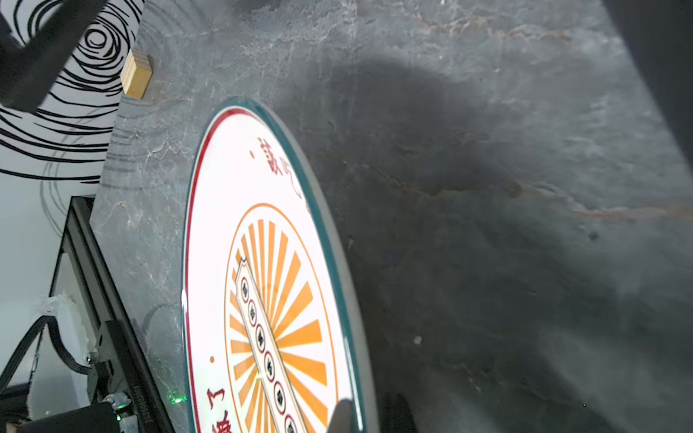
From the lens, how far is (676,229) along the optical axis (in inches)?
3.52

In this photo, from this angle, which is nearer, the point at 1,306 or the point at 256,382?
the point at 256,382

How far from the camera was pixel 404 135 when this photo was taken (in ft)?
0.489

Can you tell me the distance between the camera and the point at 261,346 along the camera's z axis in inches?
6.82

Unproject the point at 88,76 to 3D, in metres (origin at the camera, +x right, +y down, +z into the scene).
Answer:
(-0.297, -0.152, 0.436)

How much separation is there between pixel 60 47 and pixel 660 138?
22.1cm

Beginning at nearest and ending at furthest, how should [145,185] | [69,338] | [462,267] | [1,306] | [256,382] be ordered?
1. [462,267]
2. [256,382]
3. [145,185]
4. [69,338]
5. [1,306]

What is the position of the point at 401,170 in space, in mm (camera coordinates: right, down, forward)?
(23, -18, 149)

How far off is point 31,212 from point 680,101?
0.607m

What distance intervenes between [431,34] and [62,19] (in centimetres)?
15.3

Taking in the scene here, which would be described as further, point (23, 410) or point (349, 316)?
point (23, 410)

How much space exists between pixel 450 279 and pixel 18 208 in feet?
1.781

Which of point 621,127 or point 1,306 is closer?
point 621,127

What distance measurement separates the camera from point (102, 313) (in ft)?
1.236

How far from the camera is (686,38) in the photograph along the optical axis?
3.54 inches

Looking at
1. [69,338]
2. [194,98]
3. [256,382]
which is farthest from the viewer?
[69,338]

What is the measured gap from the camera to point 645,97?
0.095m

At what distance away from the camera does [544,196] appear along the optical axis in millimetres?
111

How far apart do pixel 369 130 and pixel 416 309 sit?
76 millimetres

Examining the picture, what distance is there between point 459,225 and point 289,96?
0.403 feet

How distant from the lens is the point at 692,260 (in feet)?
0.286

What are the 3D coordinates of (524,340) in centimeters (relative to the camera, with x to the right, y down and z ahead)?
(5.7, 3.7, 11.3)

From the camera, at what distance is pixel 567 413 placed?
0.340 feet
